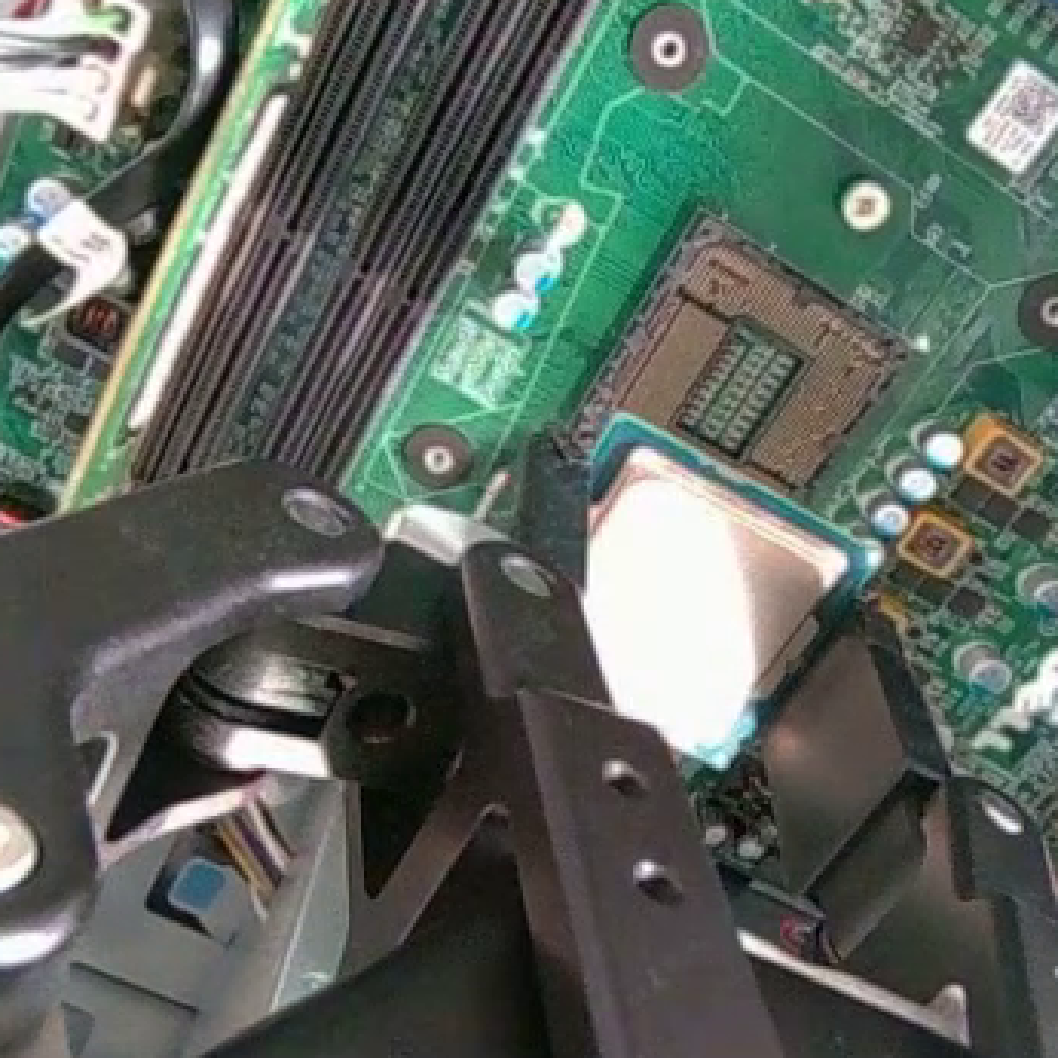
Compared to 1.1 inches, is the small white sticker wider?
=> No
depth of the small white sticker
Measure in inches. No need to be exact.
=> 7 inches
